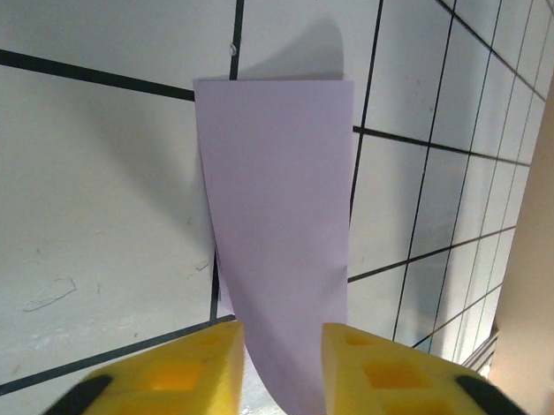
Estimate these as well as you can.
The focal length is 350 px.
true distance the sheet @ <277, 199> to the surface at <278, 21>: 0.082m.
viewer distance to the sheet @ <277, 199>: 0.177m.
the surface at <217, 225> depth (from camera): 0.154m.
the surface at <23, 336> range from camera: 0.110m.
